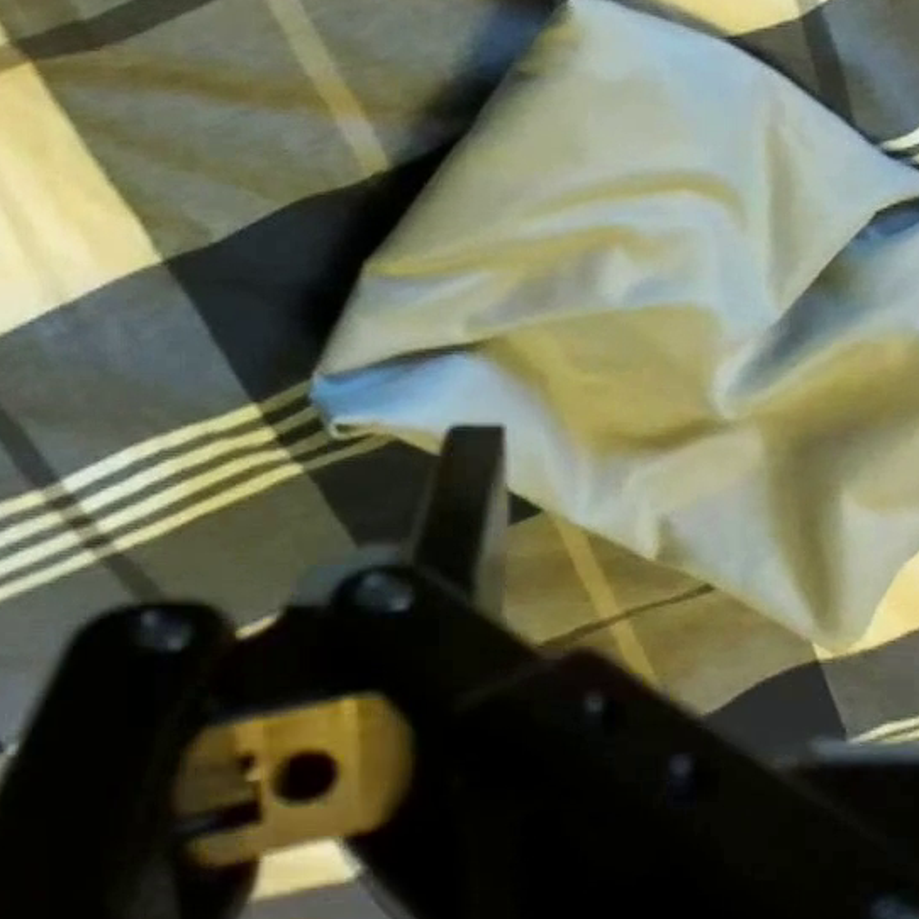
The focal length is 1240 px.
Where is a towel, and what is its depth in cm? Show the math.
Location: (765, 331)
Endpoints: (616, 541), (828, 110)
Span in the image = sqrt((828 - 616)^2 + (541 - 110)^2) = 480 px
Actual span ≈ 17.3 cm
Distance = focal length * actual span / span in the image = 1240 * 17.3 / 480 = 44.7 cm
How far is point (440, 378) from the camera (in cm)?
41.6
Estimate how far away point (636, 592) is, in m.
0.524
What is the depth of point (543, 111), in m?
0.378
